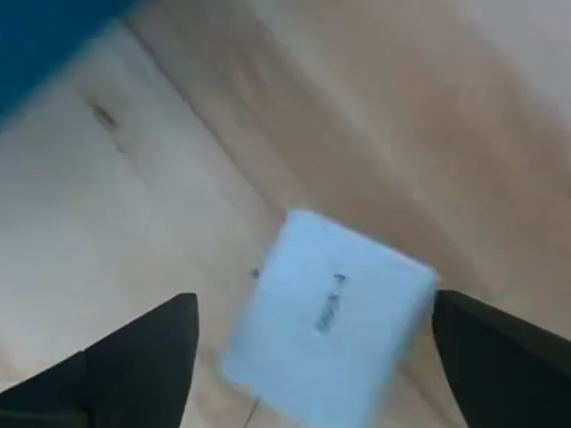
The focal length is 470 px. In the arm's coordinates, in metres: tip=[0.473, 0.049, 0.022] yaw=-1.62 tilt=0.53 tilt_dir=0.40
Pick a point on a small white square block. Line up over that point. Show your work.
Small white square block: at (328, 321)
Spot straight below the gripper: (322, 312)
Error right in the image ≈ 0.004 m
Error up in the image ≈ -0.001 m
Image right, in the arm's axes = (cos(yaw), sin(yaw)) = (cos(-1.62), sin(-1.62)) = (-0.049, -0.999)
Image up, in the arm's axes = (-sin(yaw), cos(yaw)) = (0.999, -0.049)
Move = error right × image right + error up × image up = 0.004 × (-0.049, -0.999) + (-0.001) × (0.999, -0.049) = (-0.001, -0.004) m
Goal = tip + move = (0.473, 0.049) + (-0.001, -0.004) = (0.472, 0.045) m
Distance to move = √((-0.001)² + (-0.004)²) = 0.004 m
Already lined up (within 0.02 m)? 0.004 < 0.02, so yes
